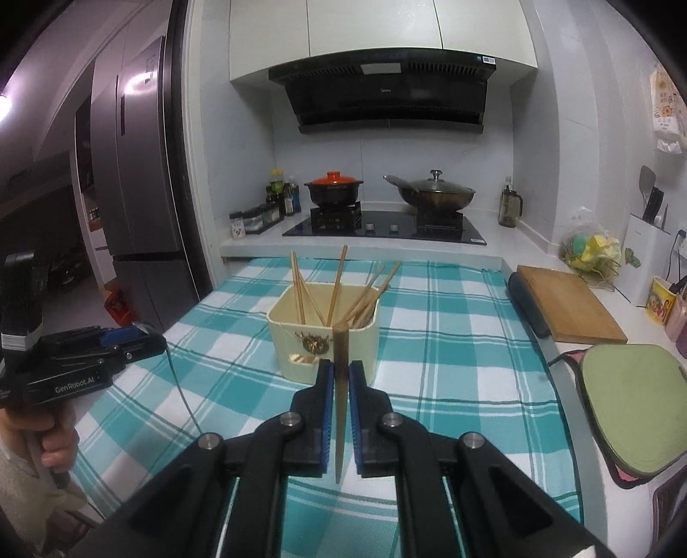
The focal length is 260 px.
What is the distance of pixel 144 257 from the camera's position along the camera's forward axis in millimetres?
1069

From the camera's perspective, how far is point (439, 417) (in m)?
0.34

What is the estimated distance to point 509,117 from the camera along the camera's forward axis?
0.85 meters

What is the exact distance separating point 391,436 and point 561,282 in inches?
27.33

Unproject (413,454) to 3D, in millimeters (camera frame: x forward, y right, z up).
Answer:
(64, 21, -45)

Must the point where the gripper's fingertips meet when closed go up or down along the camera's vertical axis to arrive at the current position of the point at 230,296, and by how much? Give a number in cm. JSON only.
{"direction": "up", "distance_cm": 3.8}

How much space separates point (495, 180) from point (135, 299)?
2.14 m

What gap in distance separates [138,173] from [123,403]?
101.8cm

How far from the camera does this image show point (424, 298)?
0.63 metres

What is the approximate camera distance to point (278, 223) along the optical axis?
46.31 inches

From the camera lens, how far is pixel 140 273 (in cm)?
114.4

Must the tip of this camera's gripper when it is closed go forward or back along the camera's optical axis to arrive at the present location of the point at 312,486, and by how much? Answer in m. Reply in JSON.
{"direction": "forward", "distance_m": 0.133}

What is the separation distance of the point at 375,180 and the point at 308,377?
1.11 meters

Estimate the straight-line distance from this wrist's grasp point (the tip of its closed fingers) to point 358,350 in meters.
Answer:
0.23

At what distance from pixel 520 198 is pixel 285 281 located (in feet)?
3.42

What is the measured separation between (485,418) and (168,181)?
1.20 meters

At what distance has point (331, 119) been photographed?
1.03m

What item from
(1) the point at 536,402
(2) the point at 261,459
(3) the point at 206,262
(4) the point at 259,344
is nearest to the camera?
(2) the point at 261,459

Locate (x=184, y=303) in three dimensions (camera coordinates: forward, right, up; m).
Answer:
(1.113, -0.739, -0.029)

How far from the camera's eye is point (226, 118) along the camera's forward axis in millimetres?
841

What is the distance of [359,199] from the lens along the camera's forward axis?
129.9 cm

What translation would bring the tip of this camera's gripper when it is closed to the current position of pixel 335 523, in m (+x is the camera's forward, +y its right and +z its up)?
(0.088, -0.005, -0.219)

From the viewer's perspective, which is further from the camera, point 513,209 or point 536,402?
point 513,209

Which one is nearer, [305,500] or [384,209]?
[305,500]

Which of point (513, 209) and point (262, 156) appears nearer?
point (513, 209)

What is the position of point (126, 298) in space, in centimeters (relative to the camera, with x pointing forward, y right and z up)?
(134.8, -142.5, -0.6)

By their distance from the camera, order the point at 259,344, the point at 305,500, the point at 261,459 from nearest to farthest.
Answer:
1. the point at 261,459
2. the point at 305,500
3. the point at 259,344
